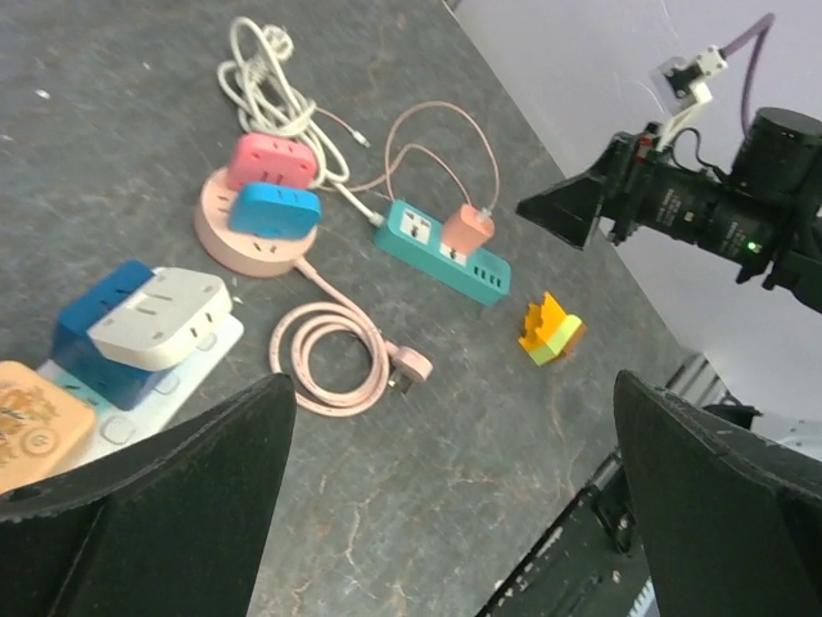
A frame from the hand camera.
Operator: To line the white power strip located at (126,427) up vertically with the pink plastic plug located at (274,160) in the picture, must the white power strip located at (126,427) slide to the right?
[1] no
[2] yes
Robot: [2] yes
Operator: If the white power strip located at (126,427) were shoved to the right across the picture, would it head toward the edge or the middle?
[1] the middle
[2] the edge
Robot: [1] the middle
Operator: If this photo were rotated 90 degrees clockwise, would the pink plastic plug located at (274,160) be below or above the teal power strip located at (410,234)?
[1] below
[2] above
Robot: [2] above
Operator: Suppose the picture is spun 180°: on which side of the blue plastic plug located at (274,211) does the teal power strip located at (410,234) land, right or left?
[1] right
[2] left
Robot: [2] left
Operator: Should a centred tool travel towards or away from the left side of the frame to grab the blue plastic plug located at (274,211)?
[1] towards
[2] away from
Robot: [1] towards
